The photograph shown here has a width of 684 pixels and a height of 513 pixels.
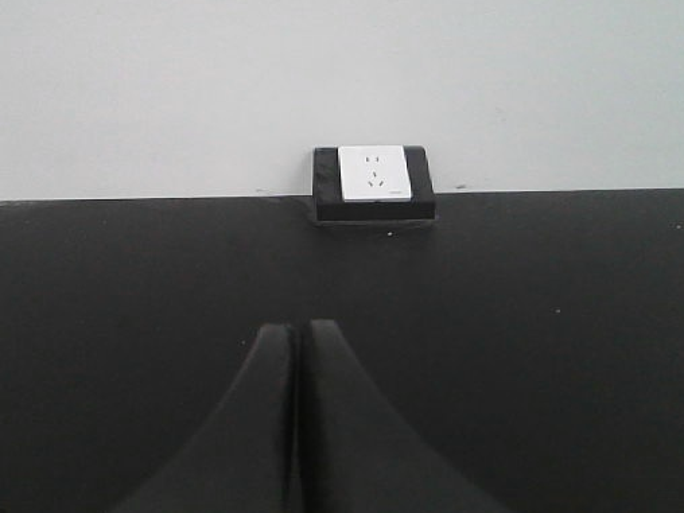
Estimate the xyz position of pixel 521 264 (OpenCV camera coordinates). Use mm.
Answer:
(189, 7, 719)

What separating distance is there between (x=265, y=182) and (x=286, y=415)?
2.556ft

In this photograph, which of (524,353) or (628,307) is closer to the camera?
(524,353)

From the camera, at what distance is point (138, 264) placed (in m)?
0.658

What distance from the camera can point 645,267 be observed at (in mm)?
725

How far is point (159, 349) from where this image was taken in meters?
0.525

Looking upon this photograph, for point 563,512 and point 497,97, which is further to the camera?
point 497,97

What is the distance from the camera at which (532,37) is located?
2.683ft

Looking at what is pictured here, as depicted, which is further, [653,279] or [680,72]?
[680,72]

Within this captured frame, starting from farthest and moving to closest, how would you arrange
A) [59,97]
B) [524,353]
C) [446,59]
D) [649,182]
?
1. [649,182]
2. [446,59]
3. [59,97]
4. [524,353]

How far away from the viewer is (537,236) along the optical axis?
30.82 inches

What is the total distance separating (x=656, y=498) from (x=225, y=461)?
434mm

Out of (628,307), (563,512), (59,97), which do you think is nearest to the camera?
(563,512)

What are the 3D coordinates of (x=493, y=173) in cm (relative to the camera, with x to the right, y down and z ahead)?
(20.2, -11.2, 89.6)

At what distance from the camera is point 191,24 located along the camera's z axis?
2.435 feet

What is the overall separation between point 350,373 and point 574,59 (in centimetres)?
83.7

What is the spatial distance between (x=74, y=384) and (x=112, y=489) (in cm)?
11.1

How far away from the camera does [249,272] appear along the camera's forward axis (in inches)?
25.97

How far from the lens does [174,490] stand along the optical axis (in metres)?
0.074

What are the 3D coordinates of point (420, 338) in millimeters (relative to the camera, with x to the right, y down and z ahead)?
(68, 70, 588)

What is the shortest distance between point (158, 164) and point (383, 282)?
338 mm

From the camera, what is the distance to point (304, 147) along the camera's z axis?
0.839 metres

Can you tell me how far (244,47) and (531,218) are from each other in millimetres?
404
